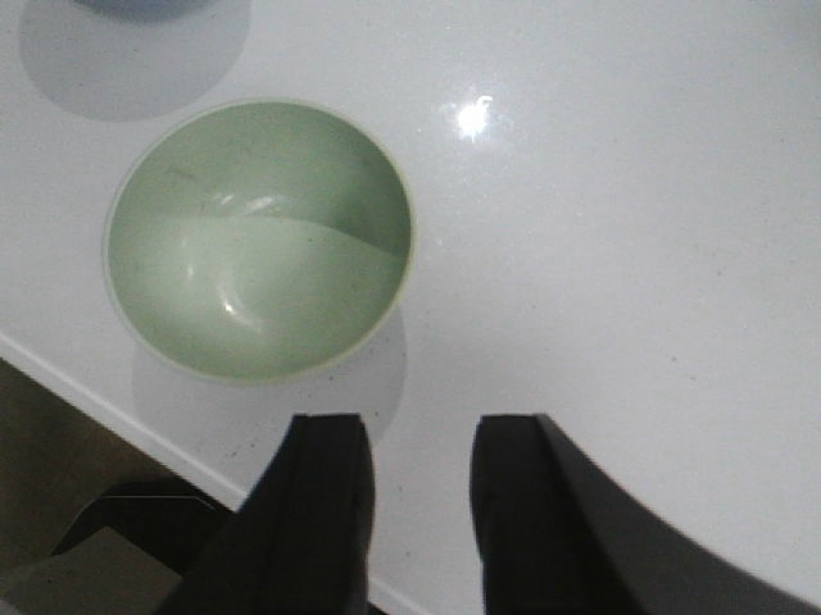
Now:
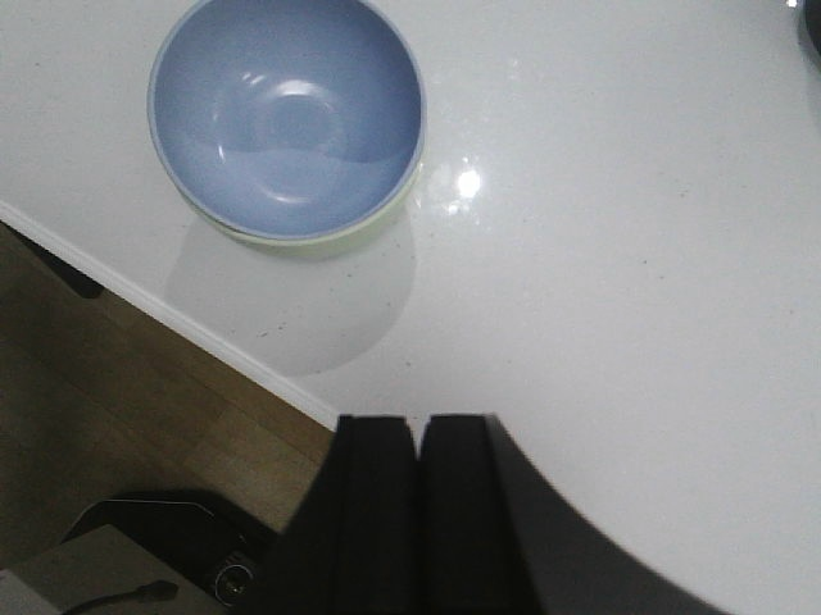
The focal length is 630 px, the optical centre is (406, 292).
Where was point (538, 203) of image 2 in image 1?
[550, 283]
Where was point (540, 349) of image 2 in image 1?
hidden
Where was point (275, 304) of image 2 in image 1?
[245, 414]
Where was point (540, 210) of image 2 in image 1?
[553, 293]
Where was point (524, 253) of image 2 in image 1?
[533, 347]
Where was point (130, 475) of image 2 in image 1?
[128, 465]
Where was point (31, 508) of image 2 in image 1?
[31, 498]
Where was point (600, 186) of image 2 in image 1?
[624, 261]
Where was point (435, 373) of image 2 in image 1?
[430, 500]
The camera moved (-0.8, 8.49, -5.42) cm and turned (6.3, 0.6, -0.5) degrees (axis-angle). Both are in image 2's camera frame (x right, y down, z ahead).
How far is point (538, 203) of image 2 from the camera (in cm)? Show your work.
Same point in image 1: (550, 283)
Lens distortion: small
Without the rotation = (550, 283) rotated by (-6.3, -0.6, 0.5) degrees = (543, 354)
Shift in y = 354 - 203 = 151 px
Pixels from centre = 354 - 292 = 62 px
Depth = (focal length * move down - pixels from centre * move ahead) / shift = (630 * 8.49 - 62 * (-5.42)) / 151 = (5348.7 - (-336.04)) / 151 = 5684.74 / 151 = 37.6 cm
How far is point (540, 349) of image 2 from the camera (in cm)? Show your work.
Same point in image 1: hidden, so can't triangulate
Depth ≈ 34.0 cm
